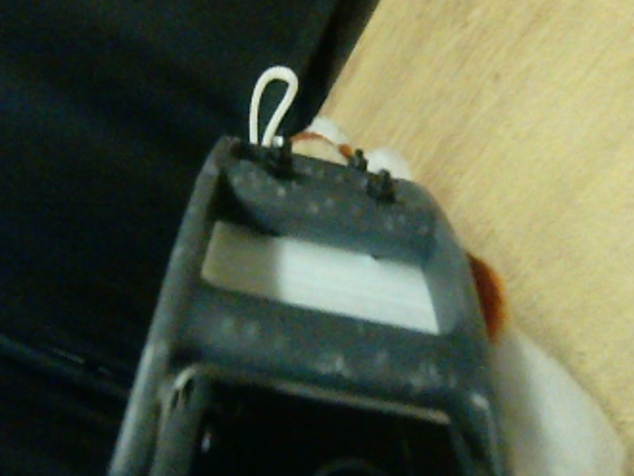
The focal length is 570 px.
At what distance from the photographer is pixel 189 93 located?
489 mm

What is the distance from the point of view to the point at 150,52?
46.5cm

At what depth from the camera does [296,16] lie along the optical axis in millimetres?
482

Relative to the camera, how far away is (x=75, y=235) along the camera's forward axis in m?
0.523

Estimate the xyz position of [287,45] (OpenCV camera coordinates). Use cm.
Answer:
(-2.9, -16.1, 49.2)

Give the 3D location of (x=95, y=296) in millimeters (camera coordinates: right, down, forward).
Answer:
(-209, 56, 557)

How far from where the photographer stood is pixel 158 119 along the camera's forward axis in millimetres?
492

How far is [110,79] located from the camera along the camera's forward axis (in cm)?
46.6

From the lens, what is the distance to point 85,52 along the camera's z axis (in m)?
0.452

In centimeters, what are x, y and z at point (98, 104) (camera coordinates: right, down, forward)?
(-18.2, -10.7, 47.3)

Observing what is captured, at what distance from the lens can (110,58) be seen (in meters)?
0.458

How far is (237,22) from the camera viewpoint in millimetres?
472
